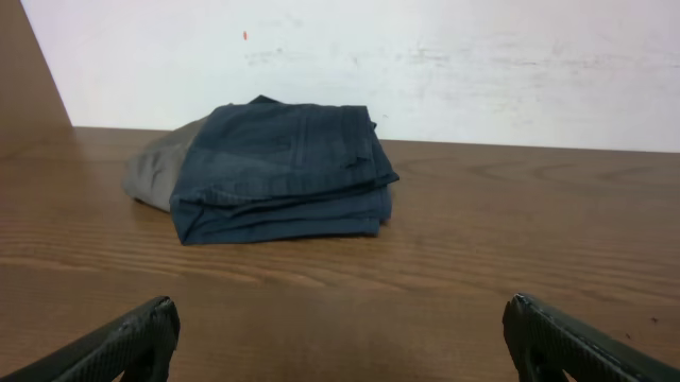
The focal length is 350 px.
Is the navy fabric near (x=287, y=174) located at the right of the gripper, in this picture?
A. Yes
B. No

B

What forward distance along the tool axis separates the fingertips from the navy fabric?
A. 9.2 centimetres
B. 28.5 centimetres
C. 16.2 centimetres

B

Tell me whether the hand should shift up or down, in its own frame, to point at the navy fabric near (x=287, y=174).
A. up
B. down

B

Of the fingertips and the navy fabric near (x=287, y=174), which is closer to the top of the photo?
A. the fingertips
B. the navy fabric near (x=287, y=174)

B

